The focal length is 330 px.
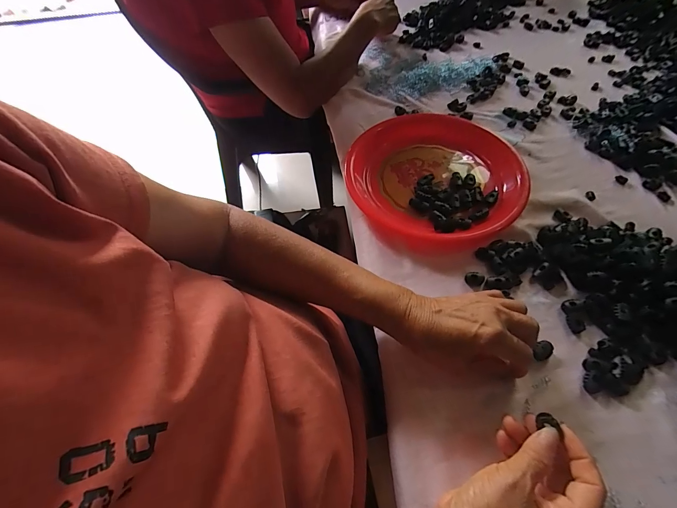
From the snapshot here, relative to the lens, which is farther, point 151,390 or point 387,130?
point 387,130

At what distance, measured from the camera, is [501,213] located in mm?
437

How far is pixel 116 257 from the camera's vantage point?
191 mm

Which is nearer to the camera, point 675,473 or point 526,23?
point 675,473

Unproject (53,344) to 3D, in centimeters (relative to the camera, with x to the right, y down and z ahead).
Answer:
(-13.3, 4.2, 15.3)

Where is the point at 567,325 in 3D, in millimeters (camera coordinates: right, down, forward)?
(260, 81, 371)

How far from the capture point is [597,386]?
1.086 feet

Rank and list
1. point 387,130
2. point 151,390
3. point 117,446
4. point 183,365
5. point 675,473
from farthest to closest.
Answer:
point 387,130 > point 675,473 > point 183,365 > point 151,390 > point 117,446

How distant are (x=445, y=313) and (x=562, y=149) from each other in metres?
0.40

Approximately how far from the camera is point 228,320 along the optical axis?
24.8cm

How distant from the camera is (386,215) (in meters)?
0.45

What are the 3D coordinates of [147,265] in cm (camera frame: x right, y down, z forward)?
(-12.1, 0.7, 20.6)

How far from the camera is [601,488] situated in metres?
0.24

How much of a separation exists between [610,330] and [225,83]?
0.78 metres

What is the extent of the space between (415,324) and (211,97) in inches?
27.45

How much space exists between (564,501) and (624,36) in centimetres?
89.6

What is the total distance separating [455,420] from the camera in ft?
1.06

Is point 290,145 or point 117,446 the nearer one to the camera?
point 117,446

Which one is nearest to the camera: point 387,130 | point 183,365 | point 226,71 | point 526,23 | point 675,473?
point 183,365

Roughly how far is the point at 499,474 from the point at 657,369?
0.763ft

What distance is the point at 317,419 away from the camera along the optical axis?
0.26m

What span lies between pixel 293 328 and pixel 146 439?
15.8cm

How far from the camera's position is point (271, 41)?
1.944 ft
